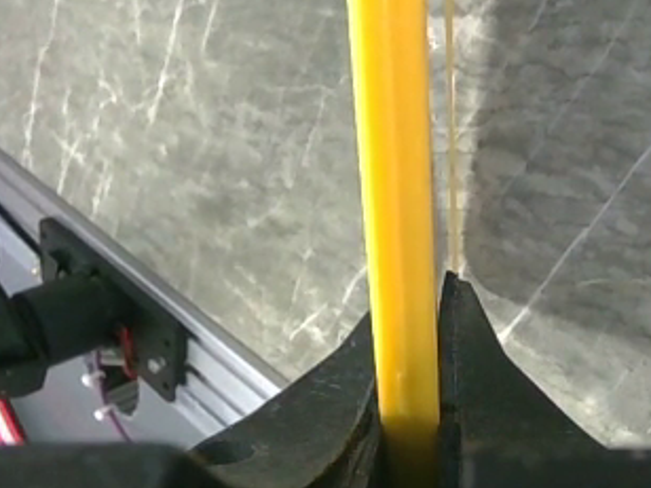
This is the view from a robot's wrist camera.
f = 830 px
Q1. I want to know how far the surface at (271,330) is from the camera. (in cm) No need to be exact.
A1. Roughly 55 centimetres from the viewpoint.

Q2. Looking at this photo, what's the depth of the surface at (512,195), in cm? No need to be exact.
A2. 37 centimetres, roughly.

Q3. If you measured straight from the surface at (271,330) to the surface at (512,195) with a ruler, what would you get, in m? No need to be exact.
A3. approx 0.23 metres

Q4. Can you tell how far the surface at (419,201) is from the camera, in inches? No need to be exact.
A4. Somewhere near 3 inches.

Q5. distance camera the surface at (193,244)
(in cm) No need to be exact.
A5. Estimated at 59 centimetres.

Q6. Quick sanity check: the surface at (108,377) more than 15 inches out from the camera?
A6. yes

